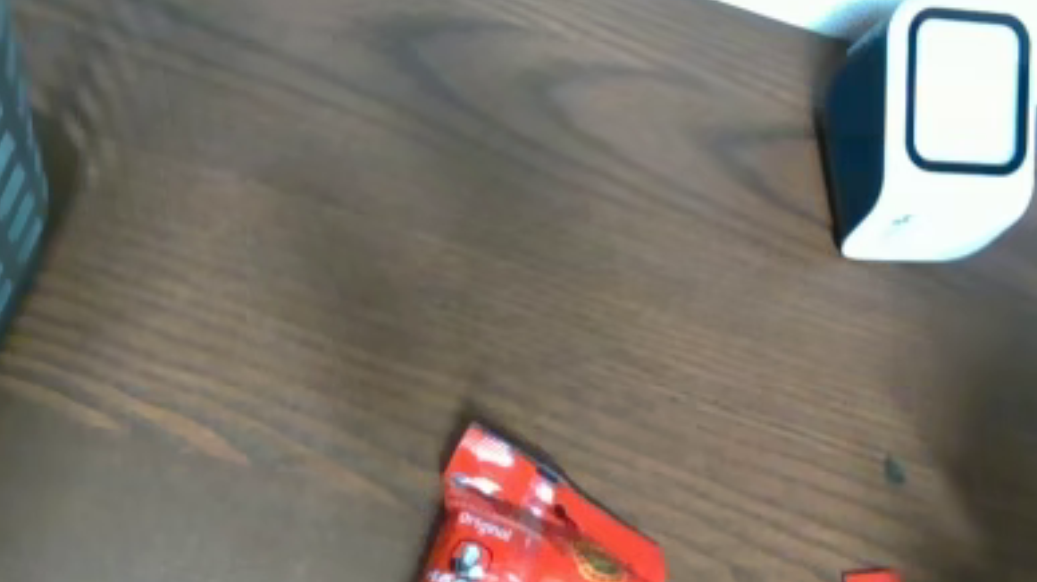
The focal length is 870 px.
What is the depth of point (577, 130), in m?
0.498
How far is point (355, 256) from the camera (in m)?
0.452
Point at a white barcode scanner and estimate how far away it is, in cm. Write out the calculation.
Location: (928, 116)
Edge pixels: (927, 1), (927, 261)
Span in pixels = 261 - 1 = 260 px
True span ~ 14.0 cm
Distance from the camera = focal length * true span / span in pixels = 870 * 14.0 / 260 = 46.8 cm
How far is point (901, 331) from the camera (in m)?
0.491
